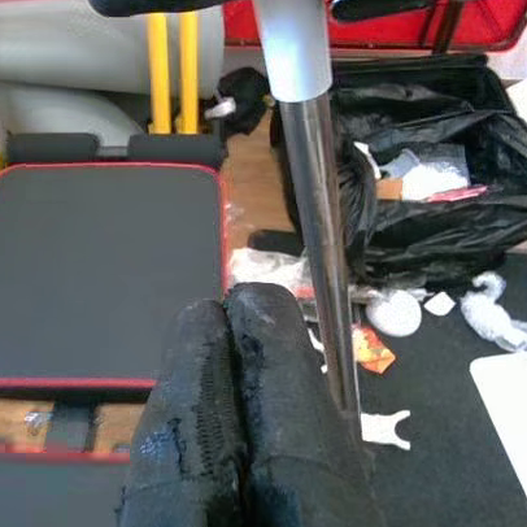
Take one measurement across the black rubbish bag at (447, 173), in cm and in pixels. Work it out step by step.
Actual size ≈ 45.9 cm
Edge pixels: (436, 57), (459, 283)
Apparent size = √((459 - 436)² + (283 - 57)²) = 227 px
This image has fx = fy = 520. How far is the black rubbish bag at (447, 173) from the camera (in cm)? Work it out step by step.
Distance = focal length · actual size / apparent size = 520 · 45.9 / 227 = 105.1 cm
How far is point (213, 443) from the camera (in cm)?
6.2
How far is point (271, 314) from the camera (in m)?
0.084
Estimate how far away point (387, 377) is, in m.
0.883
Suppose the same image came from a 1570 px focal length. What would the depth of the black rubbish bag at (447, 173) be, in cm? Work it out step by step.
Distance = focal length · actual size / apparent size = 1570 · 45.9 / 227 = 317.5 cm
